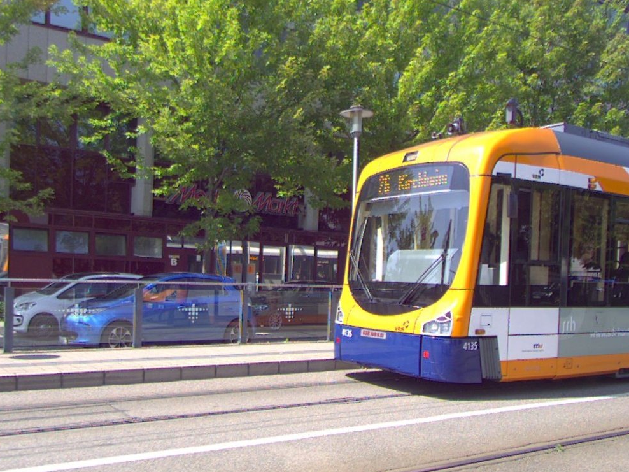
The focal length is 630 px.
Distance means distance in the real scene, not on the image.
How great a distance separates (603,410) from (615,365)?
9.87 feet

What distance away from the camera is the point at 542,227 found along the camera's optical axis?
8.27m

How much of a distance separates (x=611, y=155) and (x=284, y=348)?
5.10 metres

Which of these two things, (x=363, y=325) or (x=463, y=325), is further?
(x=363, y=325)

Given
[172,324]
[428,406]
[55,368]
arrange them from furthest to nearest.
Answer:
[172,324] > [55,368] > [428,406]

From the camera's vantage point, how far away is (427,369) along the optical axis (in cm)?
903

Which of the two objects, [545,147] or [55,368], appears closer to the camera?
[55,368]

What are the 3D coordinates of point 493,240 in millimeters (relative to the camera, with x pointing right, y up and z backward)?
(2071, -68, -7678)

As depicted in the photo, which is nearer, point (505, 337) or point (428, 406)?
point (428, 406)

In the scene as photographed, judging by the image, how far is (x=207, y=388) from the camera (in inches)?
272

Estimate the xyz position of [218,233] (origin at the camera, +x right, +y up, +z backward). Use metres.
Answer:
(-2.40, 0.06, -15.41)

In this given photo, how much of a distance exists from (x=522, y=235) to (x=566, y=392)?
1.87 meters

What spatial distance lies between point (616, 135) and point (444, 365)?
14.8ft

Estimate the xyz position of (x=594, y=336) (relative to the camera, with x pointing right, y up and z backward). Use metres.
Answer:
(3.71, -1.31, -8.79)

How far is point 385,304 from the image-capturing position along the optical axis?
8424 mm

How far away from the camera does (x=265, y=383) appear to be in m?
7.28

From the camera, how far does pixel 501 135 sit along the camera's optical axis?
26.2 ft

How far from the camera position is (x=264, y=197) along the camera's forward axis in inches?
1000

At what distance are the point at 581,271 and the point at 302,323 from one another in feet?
33.7

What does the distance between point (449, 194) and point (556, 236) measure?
142 cm

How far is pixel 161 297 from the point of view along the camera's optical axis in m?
11.8

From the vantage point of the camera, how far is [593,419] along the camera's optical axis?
20.6 feet

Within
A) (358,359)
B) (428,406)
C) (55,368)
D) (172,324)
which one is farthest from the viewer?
(172,324)
